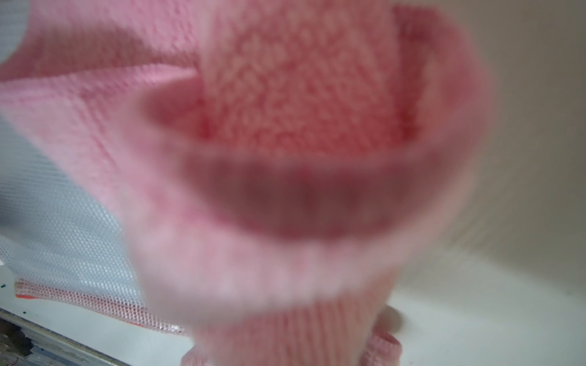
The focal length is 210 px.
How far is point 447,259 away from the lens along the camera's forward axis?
7.8 cm

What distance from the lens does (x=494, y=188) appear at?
6.5cm

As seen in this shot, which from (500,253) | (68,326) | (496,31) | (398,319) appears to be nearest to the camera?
(496,31)

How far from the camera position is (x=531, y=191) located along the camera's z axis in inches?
2.48

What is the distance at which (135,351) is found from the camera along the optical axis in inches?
7.70

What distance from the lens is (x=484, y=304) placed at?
8.3cm

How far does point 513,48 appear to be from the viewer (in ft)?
0.164

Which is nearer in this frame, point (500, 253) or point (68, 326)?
point (500, 253)

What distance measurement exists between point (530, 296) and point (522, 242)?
0.025 meters

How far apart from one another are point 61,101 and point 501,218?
0.450 ft

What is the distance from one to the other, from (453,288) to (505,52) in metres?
0.078

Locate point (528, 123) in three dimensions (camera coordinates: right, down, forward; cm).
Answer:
(6.5, -1.5, 5.7)

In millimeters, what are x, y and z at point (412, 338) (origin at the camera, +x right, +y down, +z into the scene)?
(58, 71, 99)

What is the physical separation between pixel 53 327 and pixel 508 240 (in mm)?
374

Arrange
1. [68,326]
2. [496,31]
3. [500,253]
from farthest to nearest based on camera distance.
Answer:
[68,326] > [500,253] > [496,31]

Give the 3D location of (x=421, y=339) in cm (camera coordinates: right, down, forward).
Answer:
(6.2, 7.1, 9.9)

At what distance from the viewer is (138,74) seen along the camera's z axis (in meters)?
0.059

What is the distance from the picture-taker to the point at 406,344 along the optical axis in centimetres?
10.1

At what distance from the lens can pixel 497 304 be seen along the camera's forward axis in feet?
0.268

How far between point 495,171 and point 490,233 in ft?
0.071

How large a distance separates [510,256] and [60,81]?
0.150 metres

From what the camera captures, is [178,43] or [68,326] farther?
[68,326]

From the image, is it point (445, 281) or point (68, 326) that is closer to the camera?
point (445, 281)
